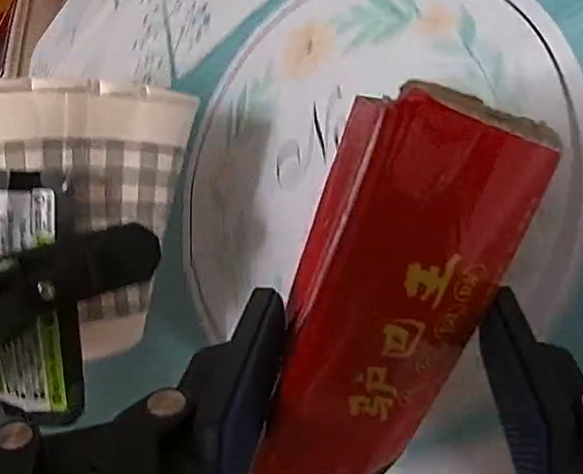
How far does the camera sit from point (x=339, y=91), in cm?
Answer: roughly 21.8 cm
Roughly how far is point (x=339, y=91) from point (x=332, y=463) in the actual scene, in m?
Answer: roughly 0.156 m
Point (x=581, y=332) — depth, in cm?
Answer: roughly 14.2 cm
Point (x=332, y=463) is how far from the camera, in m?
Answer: roughly 0.109 m
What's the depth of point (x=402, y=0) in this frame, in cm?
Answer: roughly 20.2 cm
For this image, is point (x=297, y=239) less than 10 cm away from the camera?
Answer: no
